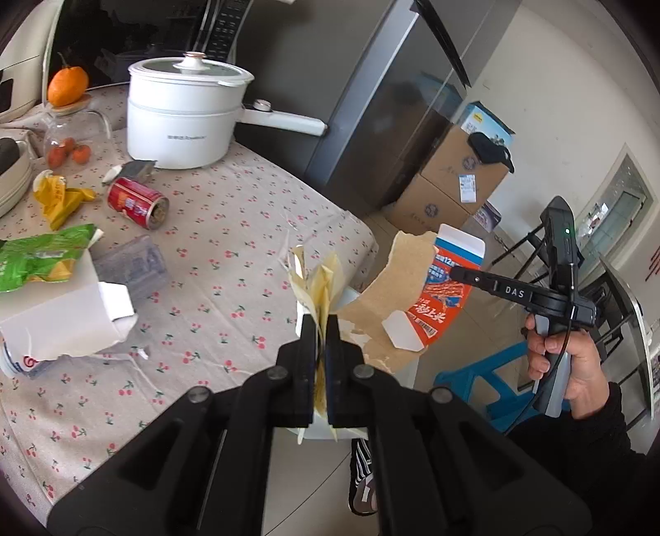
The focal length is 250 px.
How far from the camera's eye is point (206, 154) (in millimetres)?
391

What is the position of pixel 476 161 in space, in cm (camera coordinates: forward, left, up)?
(90.7, -69.8, 43.5)

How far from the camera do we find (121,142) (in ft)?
1.212

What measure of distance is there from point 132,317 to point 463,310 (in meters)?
1.222

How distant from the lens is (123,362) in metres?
0.177

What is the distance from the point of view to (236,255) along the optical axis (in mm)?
327

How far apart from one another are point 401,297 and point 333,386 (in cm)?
23.6

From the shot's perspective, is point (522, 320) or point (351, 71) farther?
point (522, 320)

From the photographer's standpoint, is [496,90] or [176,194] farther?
[496,90]

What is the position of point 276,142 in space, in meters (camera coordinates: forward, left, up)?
(0.687, 0.127, 0.344)

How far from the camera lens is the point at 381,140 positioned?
2.220 ft

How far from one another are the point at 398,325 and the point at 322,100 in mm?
555

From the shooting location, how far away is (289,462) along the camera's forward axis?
0.410m

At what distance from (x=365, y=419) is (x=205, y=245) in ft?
1.017

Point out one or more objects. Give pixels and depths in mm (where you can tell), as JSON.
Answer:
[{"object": "white torn box", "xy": [66, 313]}, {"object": "red can", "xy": [138, 202], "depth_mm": 255}, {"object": "white pot", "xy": [186, 116], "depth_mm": 304}, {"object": "yellow wrapper", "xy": [58, 198]}, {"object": "green bag", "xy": [41, 256]}, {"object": "yellow snack pouch", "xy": [318, 285]}]

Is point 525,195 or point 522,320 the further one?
point 525,195

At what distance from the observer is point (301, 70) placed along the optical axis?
0.541 metres

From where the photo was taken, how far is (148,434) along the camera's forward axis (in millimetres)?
42
